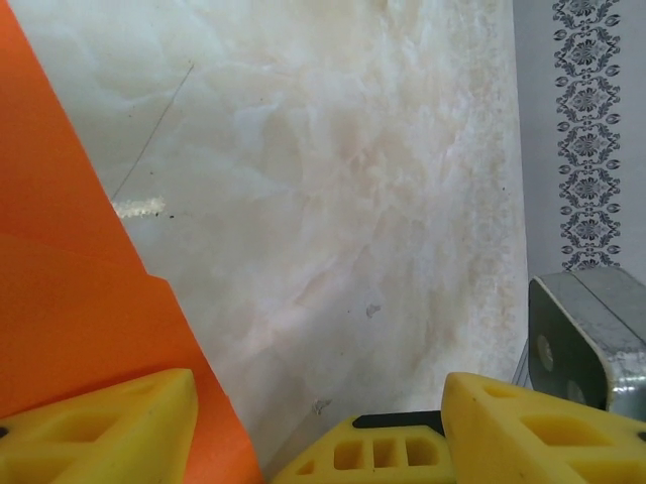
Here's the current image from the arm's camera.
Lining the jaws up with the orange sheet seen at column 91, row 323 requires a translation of 0.049m to the left and 0.020m up.
